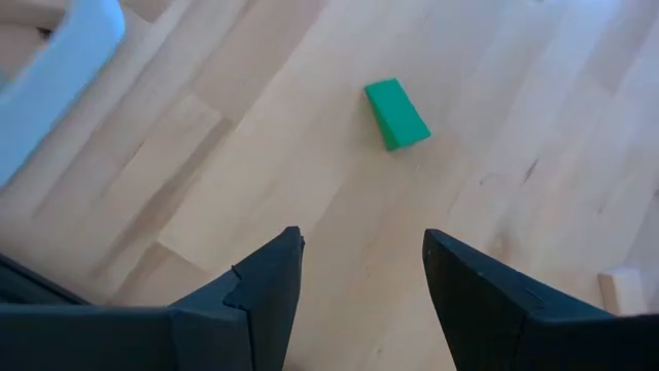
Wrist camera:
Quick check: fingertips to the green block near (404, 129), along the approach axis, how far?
17.1 cm
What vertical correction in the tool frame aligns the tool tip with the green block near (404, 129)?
0.9 cm up
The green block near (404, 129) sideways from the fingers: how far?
4.6 cm to the right
